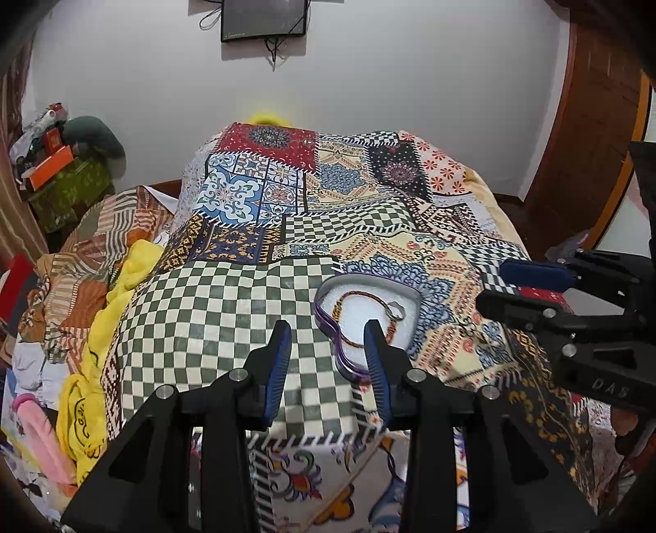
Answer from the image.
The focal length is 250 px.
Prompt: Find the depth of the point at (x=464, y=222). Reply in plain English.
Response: Seen from the camera, the point at (x=464, y=222) lies at a depth of 52.0 cm.

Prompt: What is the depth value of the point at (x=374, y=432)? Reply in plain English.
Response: The point at (x=374, y=432) has a depth from the camera of 16.7 cm.

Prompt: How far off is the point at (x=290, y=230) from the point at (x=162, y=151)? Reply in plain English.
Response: Between the point at (x=162, y=151) and the point at (x=290, y=230), the distance is 130.5 cm.

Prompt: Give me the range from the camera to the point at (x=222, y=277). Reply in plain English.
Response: Measured from the camera, the point at (x=222, y=277) is 25.1 cm away.

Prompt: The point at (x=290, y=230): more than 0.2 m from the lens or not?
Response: yes

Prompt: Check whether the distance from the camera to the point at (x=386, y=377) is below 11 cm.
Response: yes

